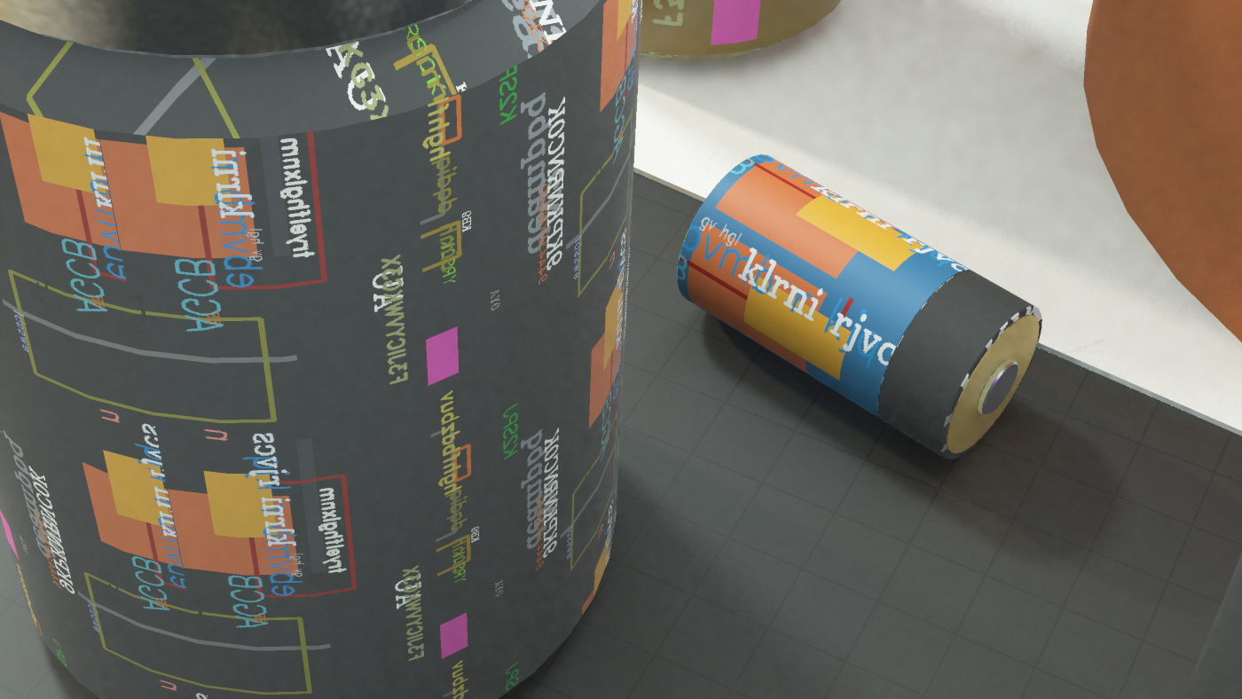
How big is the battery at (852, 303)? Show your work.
True size ≈ 5.4 cm
Opposite edges: (696, 214), (1012, 395)
Size in the image = √((1012 − 696)² + (395 − 214)²) = 364 px
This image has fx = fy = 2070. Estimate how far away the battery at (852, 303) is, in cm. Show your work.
Distance from the camera = focal length × true size / size in the image = 2070 × 5.4 / 364 = 30.7 cm
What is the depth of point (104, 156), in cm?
19.2
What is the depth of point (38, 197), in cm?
19.9
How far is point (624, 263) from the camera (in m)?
0.248
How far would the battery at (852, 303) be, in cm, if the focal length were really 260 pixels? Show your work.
Distance from the camera = focal length × true size / size in the image = 260 × 5.4 / 364 = 3.9 cm
